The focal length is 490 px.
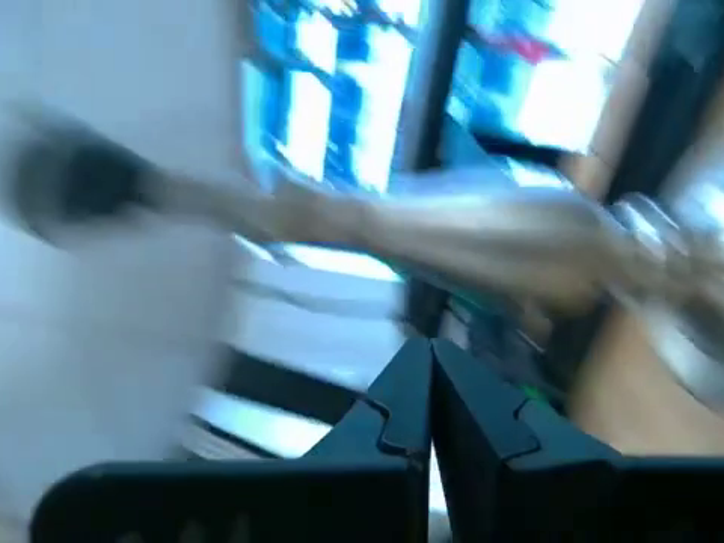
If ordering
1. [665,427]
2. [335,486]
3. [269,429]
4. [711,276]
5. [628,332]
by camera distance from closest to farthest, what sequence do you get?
[335,486] < [711,276] < [665,427] < [628,332] < [269,429]

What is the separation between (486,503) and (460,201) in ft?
0.496

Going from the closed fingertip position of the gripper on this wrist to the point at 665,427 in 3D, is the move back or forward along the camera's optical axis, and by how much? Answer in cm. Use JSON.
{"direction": "forward", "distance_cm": 16.4}

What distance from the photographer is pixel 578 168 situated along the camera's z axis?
15.18 inches

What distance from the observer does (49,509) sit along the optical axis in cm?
3.6

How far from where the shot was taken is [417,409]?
0.071 meters

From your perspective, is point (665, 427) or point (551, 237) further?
point (665, 427)

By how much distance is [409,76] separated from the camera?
0.671 meters

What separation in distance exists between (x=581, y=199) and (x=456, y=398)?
0.531 ft

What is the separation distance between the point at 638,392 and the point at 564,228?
167 millimetres

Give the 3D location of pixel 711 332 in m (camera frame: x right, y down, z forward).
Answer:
(0.152, 0.027, 0.203)

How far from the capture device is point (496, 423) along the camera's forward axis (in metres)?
0.067

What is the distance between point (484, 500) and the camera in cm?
6.6

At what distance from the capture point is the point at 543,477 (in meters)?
0.050

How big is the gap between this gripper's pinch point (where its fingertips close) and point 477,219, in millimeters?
103

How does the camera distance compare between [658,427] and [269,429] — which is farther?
[269,429]

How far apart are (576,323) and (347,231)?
24.9 centimetres

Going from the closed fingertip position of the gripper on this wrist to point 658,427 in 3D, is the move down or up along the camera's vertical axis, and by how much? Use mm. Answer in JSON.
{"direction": "down", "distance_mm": 74}

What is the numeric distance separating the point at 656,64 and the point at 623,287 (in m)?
0.181

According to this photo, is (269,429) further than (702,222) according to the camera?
Yes

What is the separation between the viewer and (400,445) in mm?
61

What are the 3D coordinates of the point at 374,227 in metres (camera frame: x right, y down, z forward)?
(0.006, -0.019, 0.207)

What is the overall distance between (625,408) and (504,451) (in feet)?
1.007

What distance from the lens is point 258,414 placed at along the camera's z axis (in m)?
0.454

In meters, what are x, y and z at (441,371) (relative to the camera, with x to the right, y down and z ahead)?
(0.014, 0.018, 0.086)

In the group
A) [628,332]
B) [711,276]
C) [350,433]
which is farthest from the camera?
[628,332]

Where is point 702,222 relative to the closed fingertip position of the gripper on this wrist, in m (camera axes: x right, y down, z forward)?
(0.131, -0.040, 0.095)
